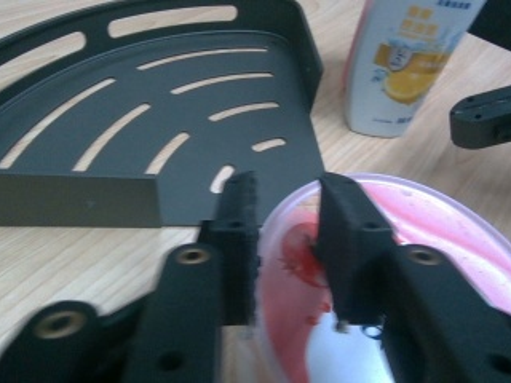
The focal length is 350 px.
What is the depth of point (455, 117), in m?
0.184
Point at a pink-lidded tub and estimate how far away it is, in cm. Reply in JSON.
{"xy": [419, 219], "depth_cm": 12.0}
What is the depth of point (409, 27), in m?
0.197
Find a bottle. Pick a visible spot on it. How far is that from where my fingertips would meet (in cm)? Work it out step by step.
Where the fingertips would meet: pixel (287, 211), depth ≈ 11.2 cm
Bottle: pixel (411, 31), depth ≈ 19.8 cm
Ahead = object depth - fingertip depth = 19.8 - 11.2 = 8.6 cm
Right of the fingertips ≈ 8.0 cm
Down from the fingertips ≈ -9.9 cm
Total distance = sqrt(ahead^2 + right^2 + down^2) = sqrt(8.6^2 + 8.0^2 + (-9.9)^2) = 15.4 cm
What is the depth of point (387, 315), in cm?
7.1
